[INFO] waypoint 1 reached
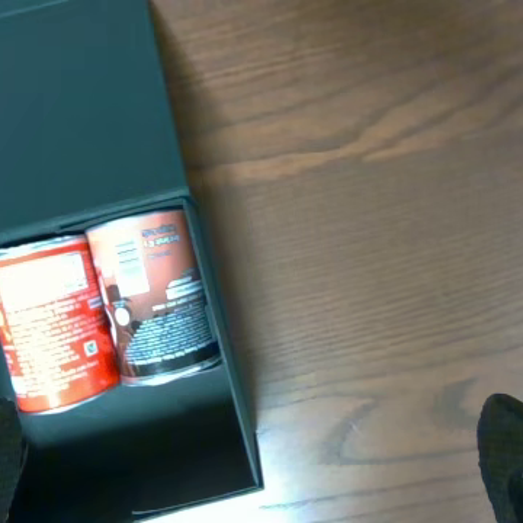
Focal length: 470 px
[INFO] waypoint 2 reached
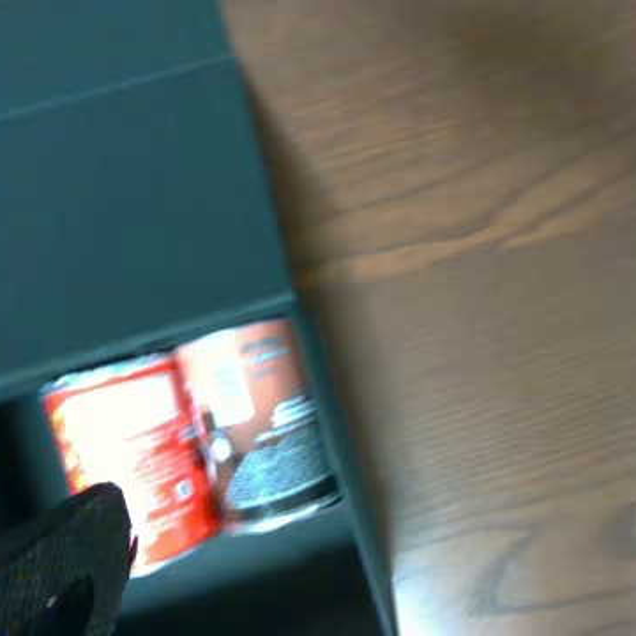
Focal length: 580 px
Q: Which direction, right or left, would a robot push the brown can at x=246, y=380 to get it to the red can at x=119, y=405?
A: Left.
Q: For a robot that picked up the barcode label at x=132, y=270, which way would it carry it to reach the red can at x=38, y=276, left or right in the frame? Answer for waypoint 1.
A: Left.
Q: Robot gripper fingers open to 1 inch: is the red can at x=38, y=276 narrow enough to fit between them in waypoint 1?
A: No.
